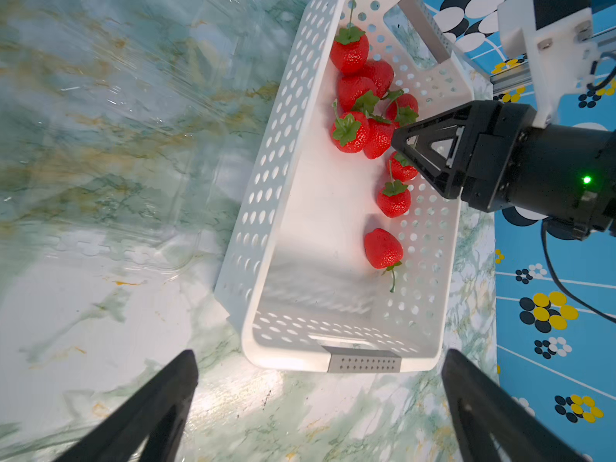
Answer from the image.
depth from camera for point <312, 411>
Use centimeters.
26.7

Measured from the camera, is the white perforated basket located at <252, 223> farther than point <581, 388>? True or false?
False.

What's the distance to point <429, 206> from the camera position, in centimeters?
29.4

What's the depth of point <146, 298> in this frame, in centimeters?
17.9

